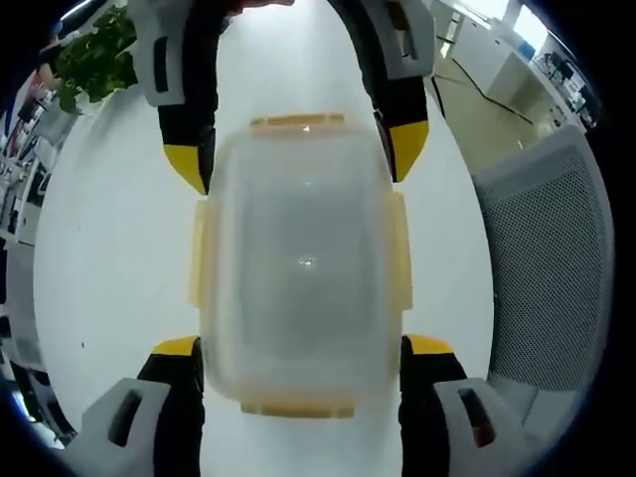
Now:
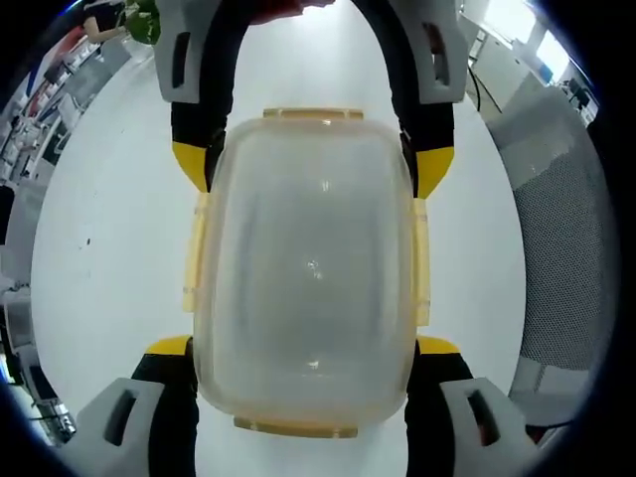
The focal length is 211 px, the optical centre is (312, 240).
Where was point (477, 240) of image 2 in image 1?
hidden
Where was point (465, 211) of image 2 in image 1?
hidden
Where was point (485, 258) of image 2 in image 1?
hidden
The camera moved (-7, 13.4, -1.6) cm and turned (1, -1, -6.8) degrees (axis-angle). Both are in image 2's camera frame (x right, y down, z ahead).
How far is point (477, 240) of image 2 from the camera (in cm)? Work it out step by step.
In image 1: hidden, so can't triangulate
Estimated depth ≈ 15.9 cm
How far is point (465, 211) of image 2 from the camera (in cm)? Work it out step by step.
In image 1: hidden, so can't triangulate
Estimated depth ≈ 16.6 cm
